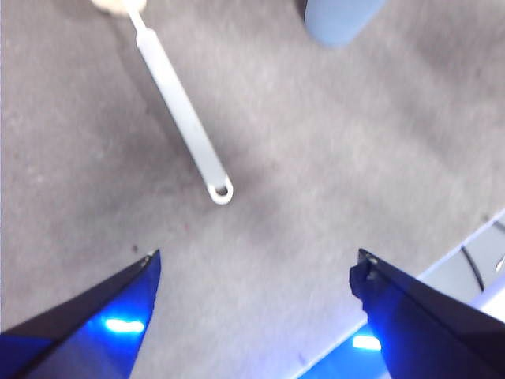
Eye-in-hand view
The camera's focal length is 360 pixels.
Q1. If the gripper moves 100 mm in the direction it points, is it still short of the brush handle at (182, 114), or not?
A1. yes

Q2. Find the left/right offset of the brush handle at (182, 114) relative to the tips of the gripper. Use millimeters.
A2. 67 mm to the left

